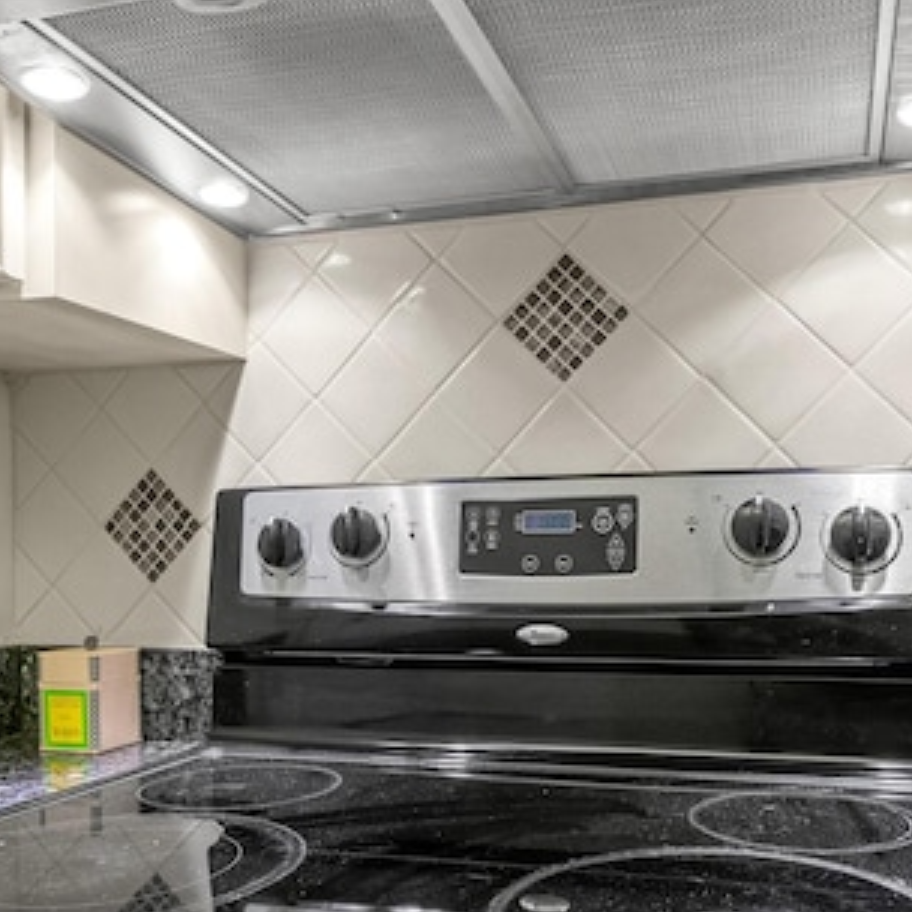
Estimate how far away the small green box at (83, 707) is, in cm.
128.4
